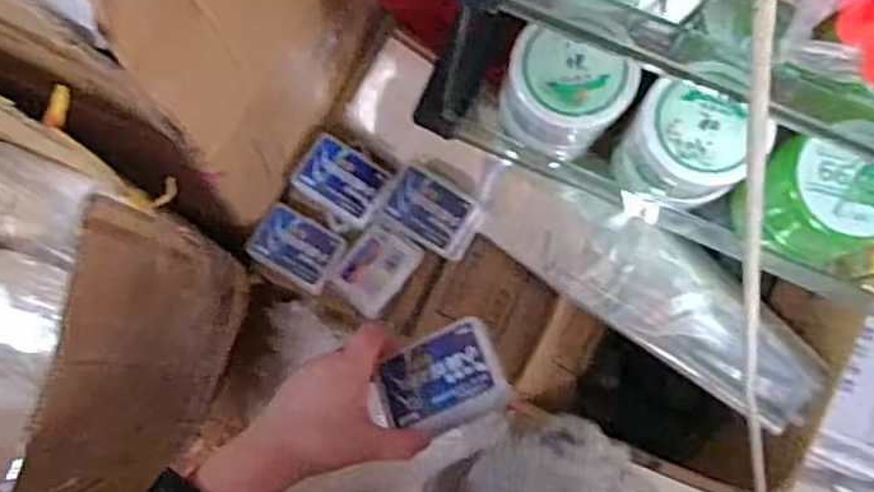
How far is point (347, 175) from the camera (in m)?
0.734
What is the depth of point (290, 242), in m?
0.751
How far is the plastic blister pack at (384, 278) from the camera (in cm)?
76.3
